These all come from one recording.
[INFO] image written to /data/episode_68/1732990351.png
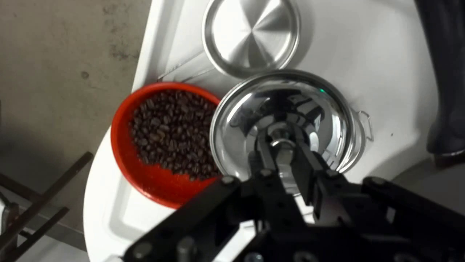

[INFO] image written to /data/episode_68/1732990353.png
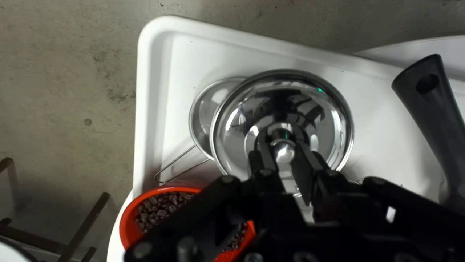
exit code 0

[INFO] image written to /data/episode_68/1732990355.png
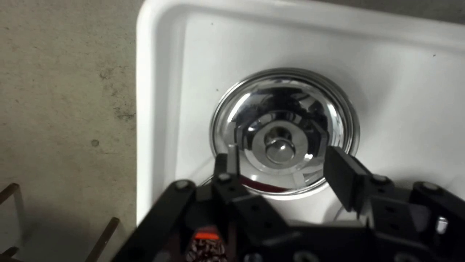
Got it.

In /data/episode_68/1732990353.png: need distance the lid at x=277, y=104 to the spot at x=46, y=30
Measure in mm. about 1184 millimeters
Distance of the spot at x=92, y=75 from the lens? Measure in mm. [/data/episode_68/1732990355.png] about 1003 millimeters
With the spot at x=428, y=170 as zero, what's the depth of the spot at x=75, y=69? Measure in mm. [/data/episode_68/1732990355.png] about 802 millimeters
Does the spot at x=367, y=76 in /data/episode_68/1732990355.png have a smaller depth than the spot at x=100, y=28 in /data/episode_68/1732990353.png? yes
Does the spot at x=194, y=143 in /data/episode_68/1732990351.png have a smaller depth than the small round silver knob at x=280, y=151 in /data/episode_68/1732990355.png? no
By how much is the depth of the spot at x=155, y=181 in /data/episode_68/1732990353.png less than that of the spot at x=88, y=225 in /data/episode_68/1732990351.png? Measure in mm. 137 millimeters
